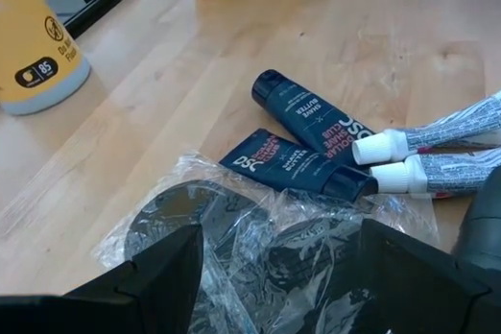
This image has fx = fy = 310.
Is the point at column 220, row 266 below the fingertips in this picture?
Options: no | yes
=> yes
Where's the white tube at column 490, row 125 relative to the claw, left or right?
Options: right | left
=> right
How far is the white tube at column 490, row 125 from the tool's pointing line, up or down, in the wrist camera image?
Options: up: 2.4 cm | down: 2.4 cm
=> up: 2.4 cm
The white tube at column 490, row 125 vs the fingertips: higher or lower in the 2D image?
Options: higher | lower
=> higher
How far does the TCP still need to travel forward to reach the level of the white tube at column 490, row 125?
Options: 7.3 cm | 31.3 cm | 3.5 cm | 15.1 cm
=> 7.3 cm
